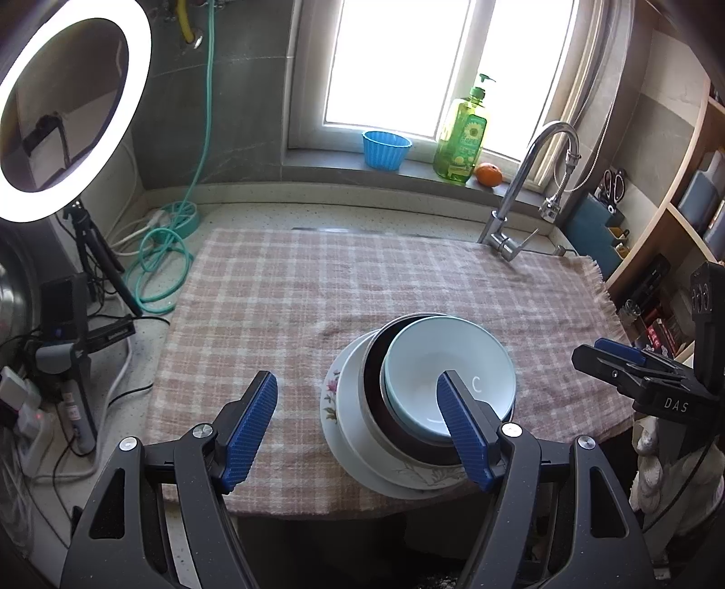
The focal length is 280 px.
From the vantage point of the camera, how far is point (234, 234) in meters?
0.441

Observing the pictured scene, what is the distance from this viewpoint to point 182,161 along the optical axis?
1.523 ft

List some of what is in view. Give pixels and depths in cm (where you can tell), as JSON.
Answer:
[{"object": "ring light", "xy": [68, 104]}, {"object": "green soap bottle", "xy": [460, 136], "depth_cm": 50.4}, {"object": "checked cloth", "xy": [317, 290], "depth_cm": 38.9}, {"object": "pale blue bowl", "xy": [427, 355], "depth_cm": 22.3}, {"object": "tap", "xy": [511, 190], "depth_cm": 44.2}, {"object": "orange", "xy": [488, 175], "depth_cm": 59.7}]

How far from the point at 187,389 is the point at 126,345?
0.508ft

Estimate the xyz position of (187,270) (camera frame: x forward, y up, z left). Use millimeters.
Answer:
(402, 52, 286)

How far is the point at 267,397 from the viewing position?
105 mm

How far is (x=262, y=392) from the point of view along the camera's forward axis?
10.0 cm

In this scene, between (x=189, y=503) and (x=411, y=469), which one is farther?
(x=411, y=469)

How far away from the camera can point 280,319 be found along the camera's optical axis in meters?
0.350

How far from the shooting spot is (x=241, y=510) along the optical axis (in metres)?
0.201

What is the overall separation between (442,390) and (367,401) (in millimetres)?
99

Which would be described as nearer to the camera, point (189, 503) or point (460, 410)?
point (189, 503)

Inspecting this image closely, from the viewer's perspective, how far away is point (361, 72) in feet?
1.596

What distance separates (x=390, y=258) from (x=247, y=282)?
0.232 meters

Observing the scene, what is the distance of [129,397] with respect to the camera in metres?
0.263

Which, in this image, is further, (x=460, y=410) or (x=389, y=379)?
(x=389, y=379)

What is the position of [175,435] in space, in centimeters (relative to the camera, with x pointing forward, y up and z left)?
(23.2, -14.8, 20.1)

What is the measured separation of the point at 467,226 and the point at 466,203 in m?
0.058
